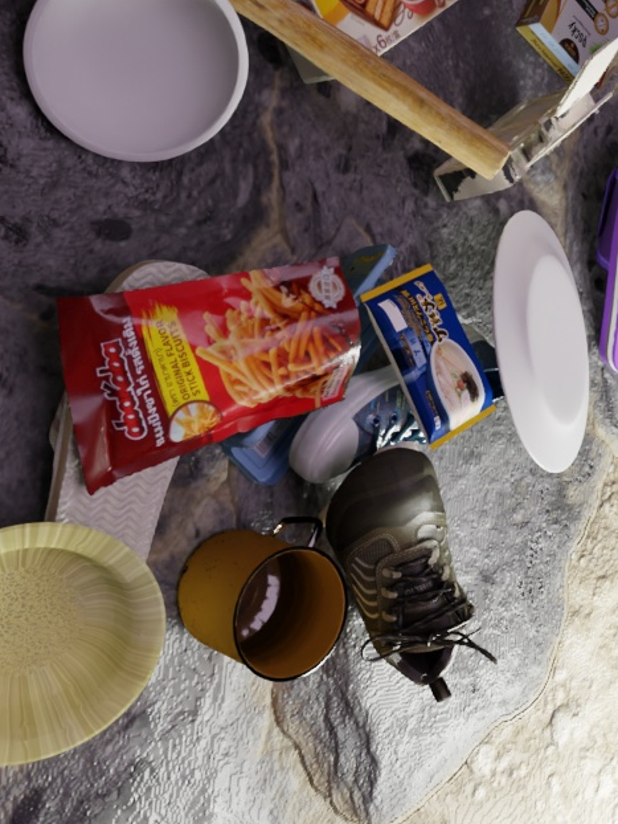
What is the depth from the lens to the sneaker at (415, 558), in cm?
95.6
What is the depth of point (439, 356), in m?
0.967
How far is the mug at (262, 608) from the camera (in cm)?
93.7
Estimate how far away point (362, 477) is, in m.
0.985
